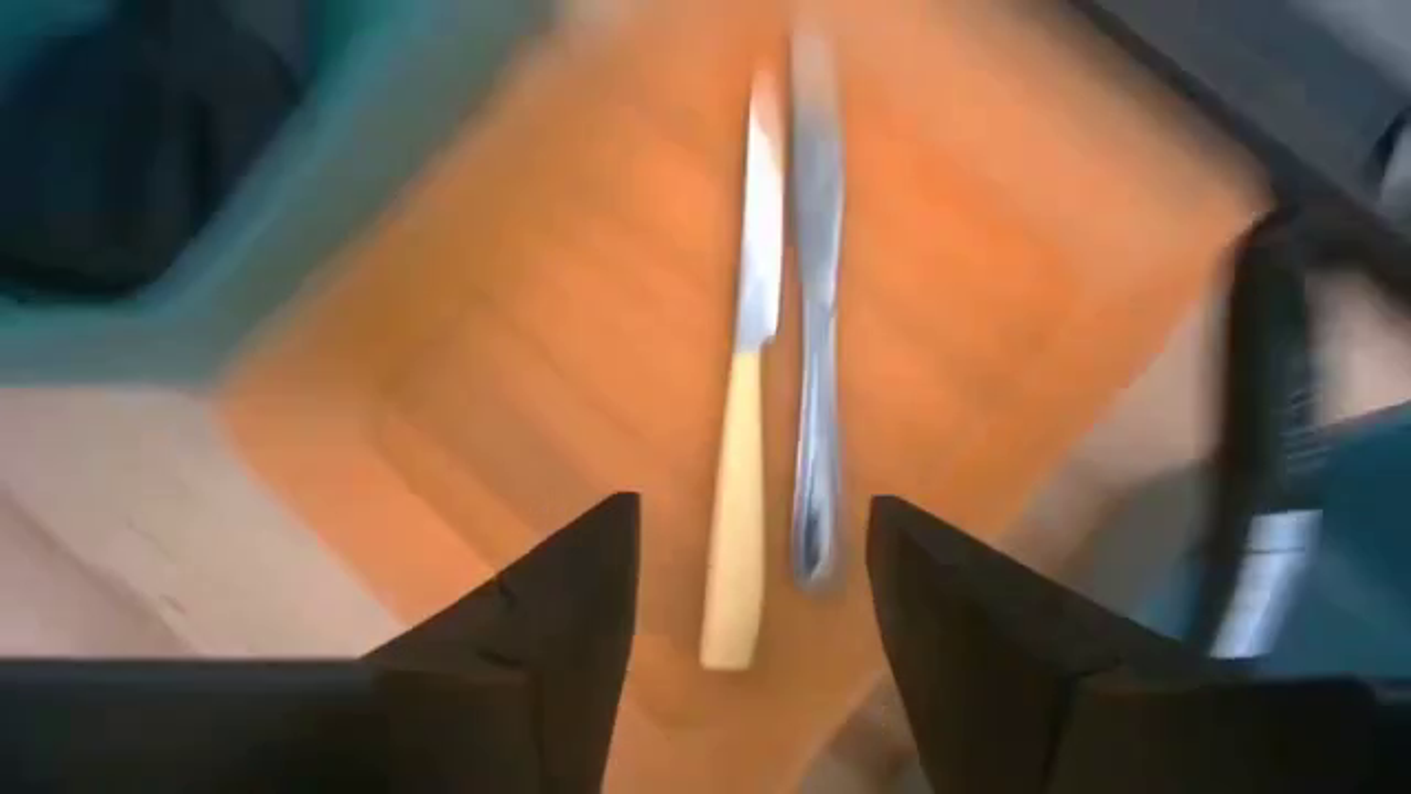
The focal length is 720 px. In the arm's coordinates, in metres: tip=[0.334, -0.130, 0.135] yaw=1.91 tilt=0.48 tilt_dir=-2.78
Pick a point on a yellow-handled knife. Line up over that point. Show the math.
Yellow-handled knife: at (739, 519)
Spot straight below the gripper: (734, 505)
Error right in the picture ≈ 0.001 m
Error up in the picture ≈ -0.005 m
Picture right, in the arm's axes = (cos(yaw), sin(yaw)) = (cos(1.91), sin(1.91)) = (-0.333, 0.943)
Picture up, in the arm's axes = (-sin(yaw), cos(yaw)) = (-0.943, -0.333)
Move = error right × picture right + error up × picture up = 0.001 × (-0.333, 0.943) + (-0.005) × (-0.943, -0.333) = (0.004, 0.003) m
Target = tip + move = (0.334, -0.130) + (0.004, 0.003) = (0.338, -0.127) m
Length of the move = √(0.004² + 0.003²) = 0.005 m
Lined up to begin with (within 0.02 m)? 0.005 < 0.02, so yes
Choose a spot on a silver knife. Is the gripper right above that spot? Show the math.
Silver knife: at (816, 331)
Spot straight below the gripper: (734, 505)
Error right in the picture ≈ 0.030 m
Error up in the picture ≈ 0.061 m
Picture right, in the arm's axes = (cos(yaw), sin(yaw)) = (cos(1.91), sin(1.91)) = (-0.333, 0.943)
Picture up, in the arm's axes = (-sin(yaw), cos(yaw)) = (-0.943, -0.333)
Move = error right × picture right + error up × picture up = 0.030 × (-0.333, 0.943) + 0.061 × (-0.943, -0.333) = (-0.068, 0.008) m
Target = tip + move = (0.334, -0.130) + (-0.068, 0.008) = (0.266, -0.122) m
Length of the move = √((-0.068)² + 0.008²) = 0.068 m
Lined up (within 0.02 m)? 0.068 ≥ 0.02, so no
